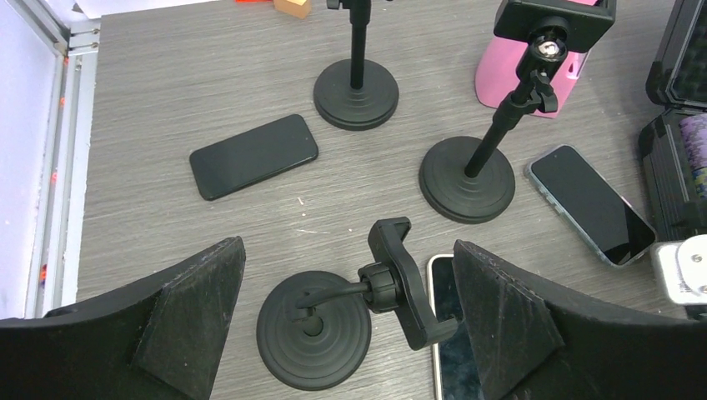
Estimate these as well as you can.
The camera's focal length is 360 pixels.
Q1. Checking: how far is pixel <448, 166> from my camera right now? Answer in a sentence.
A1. From the viewpoint of this photo, pixel <448, 166> is 42.3 cm away.

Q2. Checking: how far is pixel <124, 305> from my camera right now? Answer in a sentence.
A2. From the viewpoint of this photo, pixel <124, 305> is 7.8 cm away.

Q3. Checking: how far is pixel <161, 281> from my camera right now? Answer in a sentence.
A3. From the viewpoint of this photo, pixel <161, 281> is 9.5 cm away.

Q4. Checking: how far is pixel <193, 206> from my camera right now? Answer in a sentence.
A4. From the viewpoint of this photo, pixel <193, 206> is 41.3 cm away.

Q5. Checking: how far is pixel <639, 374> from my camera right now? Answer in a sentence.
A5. From the viewpoint of this photo, pixel <639, 374> is 5.5 cm away.

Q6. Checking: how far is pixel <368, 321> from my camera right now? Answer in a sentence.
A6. From the viewpoint of this photo, pixel <368, 321> is 35.8 cm away.

